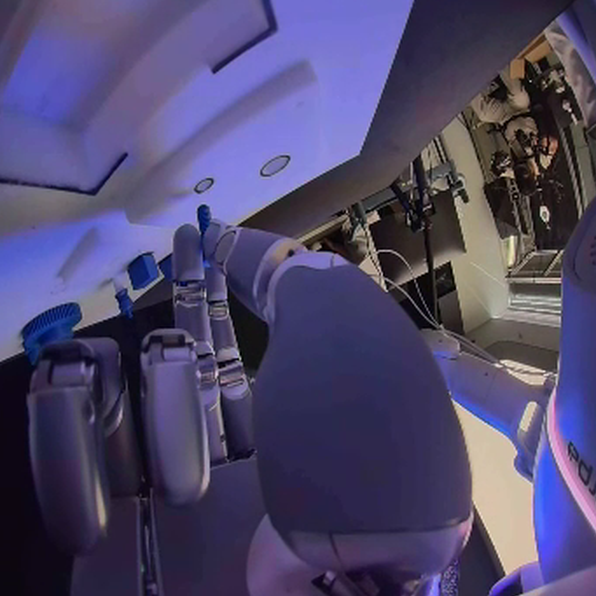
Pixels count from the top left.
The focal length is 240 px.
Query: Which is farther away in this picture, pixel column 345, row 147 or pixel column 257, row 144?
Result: pixel column 345, row 147
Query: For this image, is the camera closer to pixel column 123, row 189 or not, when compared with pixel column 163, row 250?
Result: yes
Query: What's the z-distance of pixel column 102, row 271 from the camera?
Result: 0.135 m
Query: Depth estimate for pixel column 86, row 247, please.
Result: 0.099 m
